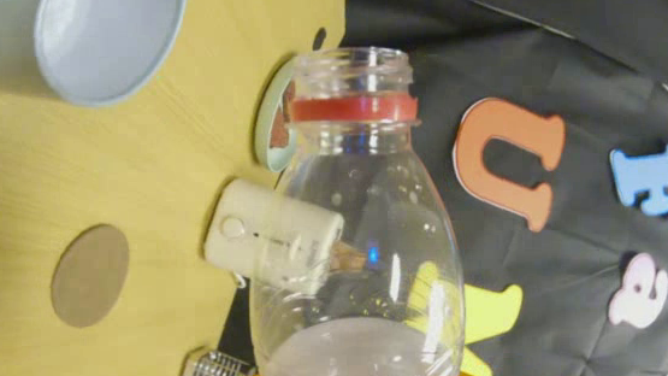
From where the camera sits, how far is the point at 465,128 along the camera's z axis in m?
0.906

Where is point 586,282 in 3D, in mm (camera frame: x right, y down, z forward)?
(667, 277, 862)

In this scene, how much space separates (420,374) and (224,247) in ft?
1.391

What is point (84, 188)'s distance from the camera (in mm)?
287

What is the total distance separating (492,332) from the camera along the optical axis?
810 mm

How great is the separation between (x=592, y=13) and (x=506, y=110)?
0.465 meters

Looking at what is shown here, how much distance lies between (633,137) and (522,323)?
77.4cm

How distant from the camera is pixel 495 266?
33.24 inches

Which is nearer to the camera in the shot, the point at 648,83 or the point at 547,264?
the point at 547,264

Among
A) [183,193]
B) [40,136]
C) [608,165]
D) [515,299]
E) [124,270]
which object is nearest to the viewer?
[40,136]

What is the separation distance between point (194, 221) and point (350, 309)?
454 millimetres

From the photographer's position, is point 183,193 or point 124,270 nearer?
point 124,270

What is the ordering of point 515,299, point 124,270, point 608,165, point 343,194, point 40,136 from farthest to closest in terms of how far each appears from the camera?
1. point 608,165
2. point 515,299
3. point 124,270
4. point 40,136
5. point 343,194

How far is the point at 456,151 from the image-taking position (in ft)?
2.924

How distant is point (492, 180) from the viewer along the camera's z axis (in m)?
0.888

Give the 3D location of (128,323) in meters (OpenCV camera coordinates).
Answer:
(-0.246, 0.176, 0.394)

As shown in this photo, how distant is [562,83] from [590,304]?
0.712 m

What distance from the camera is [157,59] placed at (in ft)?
0.433

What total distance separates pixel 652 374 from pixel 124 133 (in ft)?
4.942

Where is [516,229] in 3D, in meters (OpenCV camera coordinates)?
(0.438, 0.109, 0.871)

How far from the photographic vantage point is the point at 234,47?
0.435 metres

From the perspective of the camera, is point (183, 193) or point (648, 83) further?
point (648, 83)

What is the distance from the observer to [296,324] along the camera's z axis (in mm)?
90
